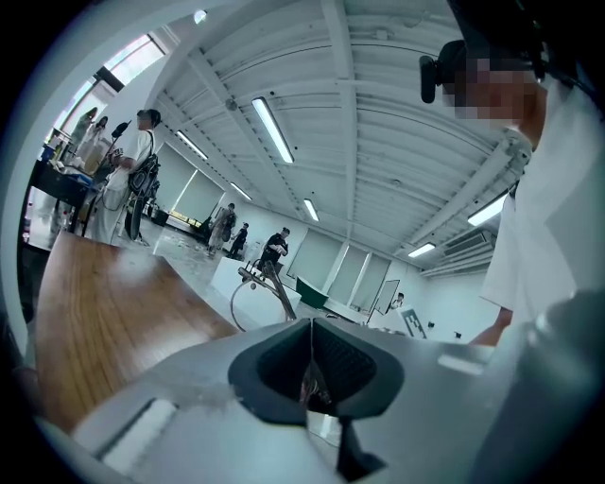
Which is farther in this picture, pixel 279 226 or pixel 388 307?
pixel 279 226

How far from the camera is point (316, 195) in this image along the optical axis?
3656 millimetres

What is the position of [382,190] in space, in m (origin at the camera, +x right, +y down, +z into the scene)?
(1.395, -1.007, 2.387)

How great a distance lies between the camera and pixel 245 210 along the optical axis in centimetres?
484.0

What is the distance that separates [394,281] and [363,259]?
55.87 inches

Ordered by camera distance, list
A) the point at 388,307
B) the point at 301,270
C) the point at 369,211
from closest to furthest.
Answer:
the point at 388,307 → the point at 369,211 → the point at 301,270

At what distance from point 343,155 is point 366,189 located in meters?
0.854

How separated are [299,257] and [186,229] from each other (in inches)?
160.23

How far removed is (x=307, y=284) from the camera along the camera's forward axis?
14.320 feet

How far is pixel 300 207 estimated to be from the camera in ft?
14.433

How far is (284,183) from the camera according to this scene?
143.59 inches

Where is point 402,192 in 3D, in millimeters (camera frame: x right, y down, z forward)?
(1672, -922, 2167)

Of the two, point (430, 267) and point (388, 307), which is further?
point (430, 267)

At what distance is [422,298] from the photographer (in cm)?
366.8

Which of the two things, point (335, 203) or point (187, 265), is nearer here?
point (187, 265)

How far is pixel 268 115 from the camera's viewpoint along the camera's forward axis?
4.692ft

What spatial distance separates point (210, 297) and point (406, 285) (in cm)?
505.1

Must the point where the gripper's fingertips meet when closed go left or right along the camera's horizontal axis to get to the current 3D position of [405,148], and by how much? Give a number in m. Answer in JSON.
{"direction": "right", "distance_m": 1.258}

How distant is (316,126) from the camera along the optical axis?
1719mm

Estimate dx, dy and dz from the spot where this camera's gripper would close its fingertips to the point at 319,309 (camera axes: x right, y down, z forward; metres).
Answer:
(0.354, 1.951, 4.048)

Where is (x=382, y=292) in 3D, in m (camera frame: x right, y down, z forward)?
(2.075, 1.331, 3.580)

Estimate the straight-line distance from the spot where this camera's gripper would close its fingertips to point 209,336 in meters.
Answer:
0.486

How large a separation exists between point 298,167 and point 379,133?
72.41 inches

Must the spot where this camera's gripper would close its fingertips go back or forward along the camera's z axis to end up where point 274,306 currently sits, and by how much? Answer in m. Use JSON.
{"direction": "forward", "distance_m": 1.885}

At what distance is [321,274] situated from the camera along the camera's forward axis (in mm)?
4418

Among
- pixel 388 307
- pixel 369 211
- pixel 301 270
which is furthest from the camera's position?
pixel 301 270

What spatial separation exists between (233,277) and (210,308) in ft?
6.116
